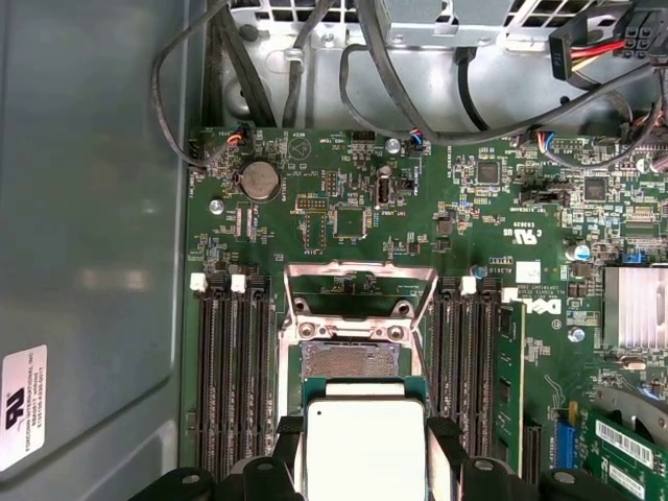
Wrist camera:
the cpu cover located at <360, 285> depth value	222 mm
the spot at pixel <418, 117> distance from lens	186 mm
depth of the spot at pixel <300, 106>	240 mm
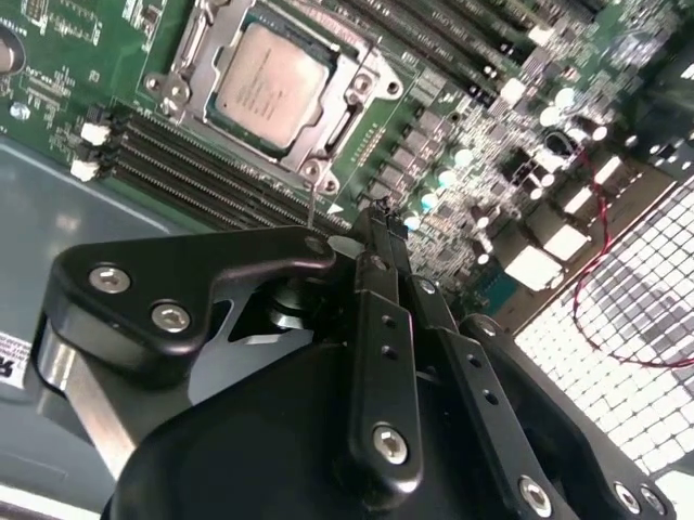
the cpu cover located at <344, 85> depth value	187 mm
the thin metal rod located at <312, 199> distance from lens	221 mm
depth of the spot at pixel <460, 308>	247 mm
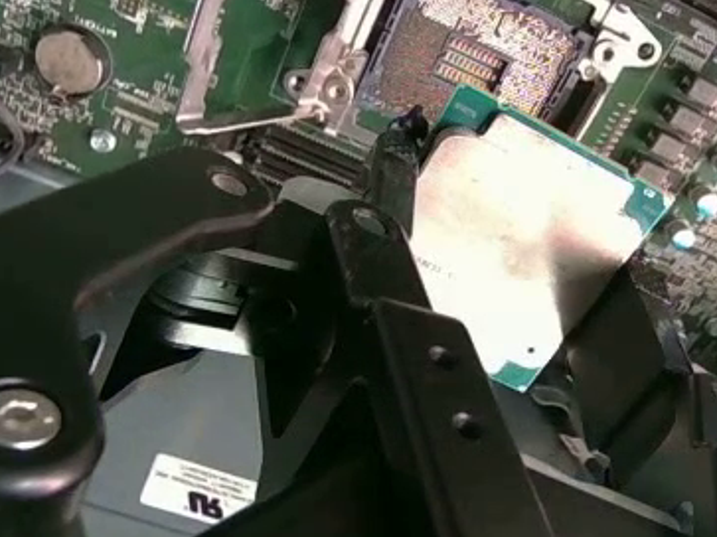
the spot at pixel <405, 306> depth value	94 mm
the spot at pixel <135, 214> distance from lens	95 mm
depth of the spot at pixel <415, 305>	98 mm
